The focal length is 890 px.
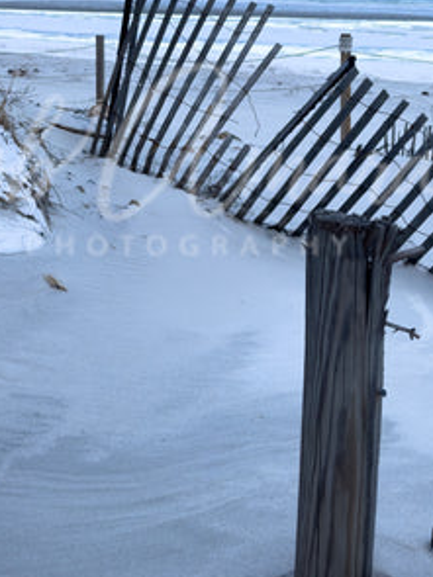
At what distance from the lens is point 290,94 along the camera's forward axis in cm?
1436

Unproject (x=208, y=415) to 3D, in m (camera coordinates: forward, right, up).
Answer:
(3.79, -0.04, -0.51)

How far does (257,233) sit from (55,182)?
1481 mm

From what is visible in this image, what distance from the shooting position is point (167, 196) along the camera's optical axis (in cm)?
665

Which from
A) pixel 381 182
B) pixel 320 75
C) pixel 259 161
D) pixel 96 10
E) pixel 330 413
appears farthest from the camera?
pixel 96 10

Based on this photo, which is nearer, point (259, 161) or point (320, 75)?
point (259, 161)

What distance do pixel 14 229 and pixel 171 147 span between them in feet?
7.10

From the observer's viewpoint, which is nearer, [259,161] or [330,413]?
[330,413]

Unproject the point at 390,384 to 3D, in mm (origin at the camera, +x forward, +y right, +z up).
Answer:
(4167, 785, -419)

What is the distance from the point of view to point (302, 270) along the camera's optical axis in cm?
590

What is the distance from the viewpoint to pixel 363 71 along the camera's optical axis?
712 inches

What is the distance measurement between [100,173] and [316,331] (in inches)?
201

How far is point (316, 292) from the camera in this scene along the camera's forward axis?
2.00 metres

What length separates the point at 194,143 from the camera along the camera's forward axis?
7.49m

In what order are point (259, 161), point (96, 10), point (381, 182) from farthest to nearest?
point (96, 10), point (381, 182), point (259, 161)

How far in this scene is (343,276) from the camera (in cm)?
196

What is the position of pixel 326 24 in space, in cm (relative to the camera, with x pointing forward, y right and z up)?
(3155, 402, 962)

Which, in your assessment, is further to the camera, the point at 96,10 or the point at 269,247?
the point at 96,10

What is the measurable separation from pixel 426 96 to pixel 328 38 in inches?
452

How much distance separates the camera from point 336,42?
2342cm

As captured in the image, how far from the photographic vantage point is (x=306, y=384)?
2.11m

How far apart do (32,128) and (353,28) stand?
2440 cm

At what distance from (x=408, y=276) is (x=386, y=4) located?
42.1m
